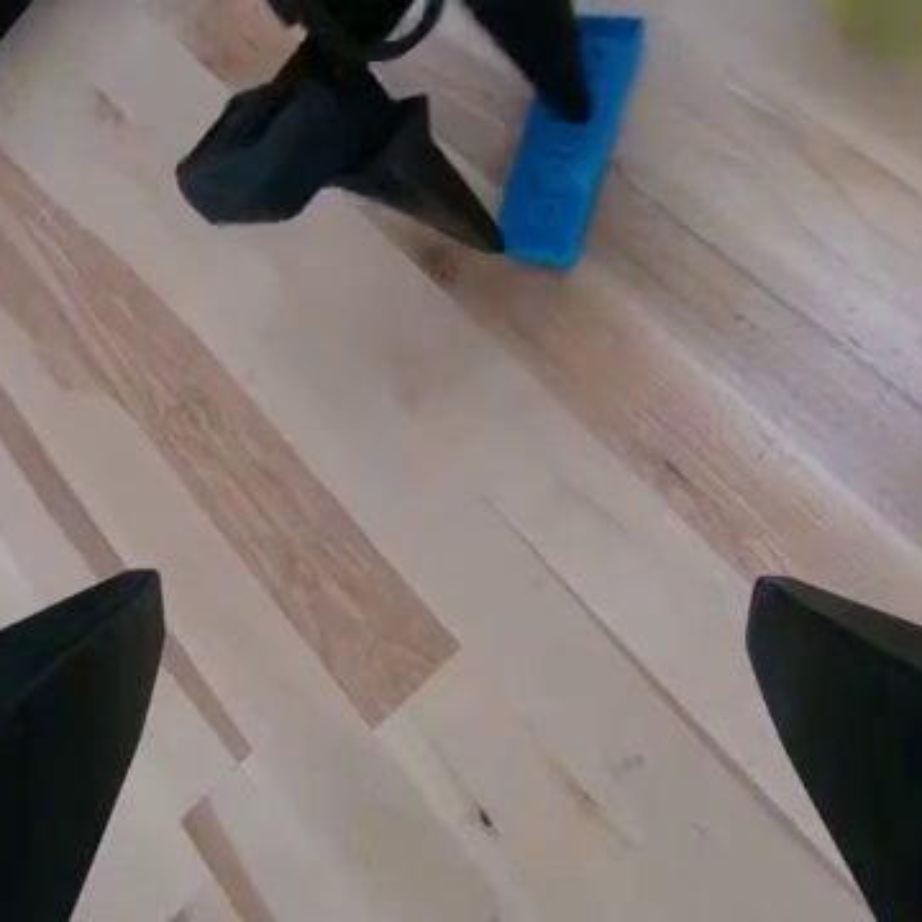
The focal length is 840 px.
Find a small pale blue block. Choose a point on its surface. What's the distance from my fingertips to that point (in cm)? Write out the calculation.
Where the fingertips would meet: at (468, 608), depth ≈ 10.9 cm
Small pale blue block: at (562, 165), depth ≈ 30.4 cm
Ahead = object depth − fingertip depth = 30.4 − 10.9 = 19.5 cm
Right of the fingertips ≈ 5.3 cm
Down from the fingertips ≈ -12.9 cm
Straight-line distance = √(ahead² + right² + down²) = √(19.5² + 5.3² + (-12.9)²) = 24.0 cm
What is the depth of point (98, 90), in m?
0.414
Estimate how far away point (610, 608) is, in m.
0.287
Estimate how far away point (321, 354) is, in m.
0.344
